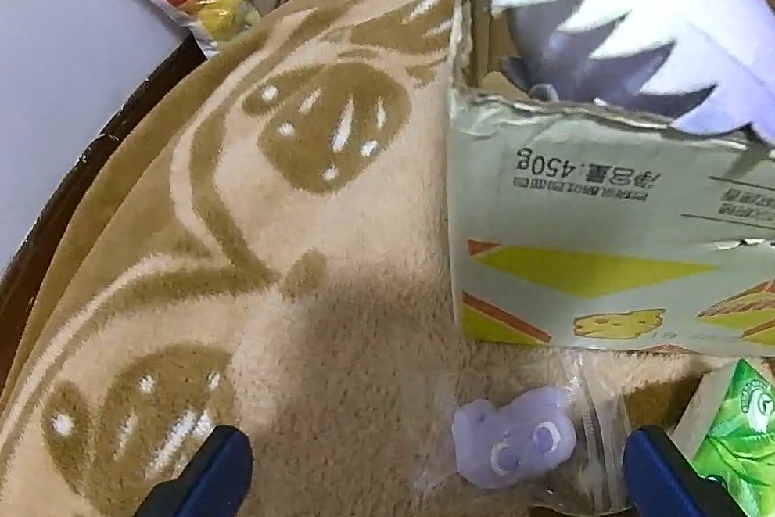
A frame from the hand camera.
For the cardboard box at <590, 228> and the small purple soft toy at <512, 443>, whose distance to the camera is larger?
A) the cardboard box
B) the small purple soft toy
B
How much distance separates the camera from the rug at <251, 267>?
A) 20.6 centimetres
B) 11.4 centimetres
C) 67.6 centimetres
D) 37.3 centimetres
A
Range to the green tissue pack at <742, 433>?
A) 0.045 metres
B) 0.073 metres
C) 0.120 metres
C
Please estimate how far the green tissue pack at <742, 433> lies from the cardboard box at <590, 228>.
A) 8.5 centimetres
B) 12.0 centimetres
A
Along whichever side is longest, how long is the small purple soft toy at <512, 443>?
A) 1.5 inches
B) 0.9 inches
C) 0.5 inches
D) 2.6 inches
A
